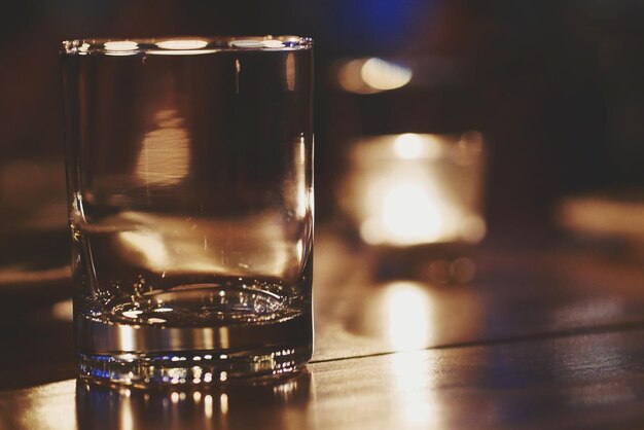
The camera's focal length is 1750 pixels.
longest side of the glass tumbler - 0.10 m
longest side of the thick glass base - 0.07 m
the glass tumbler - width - 0.07 m
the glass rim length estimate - 0.08 m
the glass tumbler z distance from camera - 0.53 m
